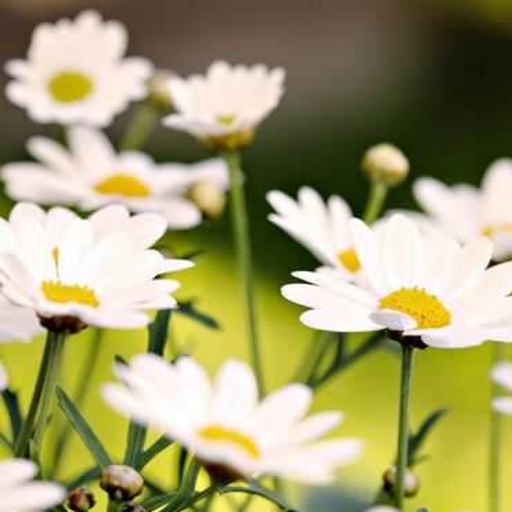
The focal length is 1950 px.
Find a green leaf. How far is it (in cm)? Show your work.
Location: (83, 429)
Endpoints: (58, 386), (107, 465)
Apparent size = √((107 - 58)² + (465 - 386)²) = 93 px
Real size ≈ 1.5 cm
Distance = focal length × real size / apparent size = 1950 × 1.5 / 93 = 31.5 cm
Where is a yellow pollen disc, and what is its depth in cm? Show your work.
Location: (418, 306)
Endpoints: (386, 296), (449, 318)
Apparent size = √((449 - 386)² + (318 - 296)²) = 67 px
Real size ≈ 1.1 cm
Distance = focal length × real size / apparent size = 1950 × 1.1 / 67 = 32.0 cm
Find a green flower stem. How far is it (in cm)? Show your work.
Location: (245, 263)
Endpoints: (231, 152), (262, 393)
Apparent size = √((262 - 231)² + (393 - 152)²) = 243 px
Real size ≈ 4.8 cm
Distance = focal length × real size / apparent size = 1950 × 4.8 / 243 = 38.5 cm
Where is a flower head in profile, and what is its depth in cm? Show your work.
Location: (233, 418)
Endpoints: (105, 385), (352, 460)
Apparent size = √((352 - 105)² + (460 - 385)²) = 258 px
Real size ≈ 3.6 cm
Distance = focal length × real size / apparent size = 1950 × 3.6 / 258 = 27.2 cm
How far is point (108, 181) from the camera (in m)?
0.409
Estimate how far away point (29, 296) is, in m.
0.289
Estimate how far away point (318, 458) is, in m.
0.265
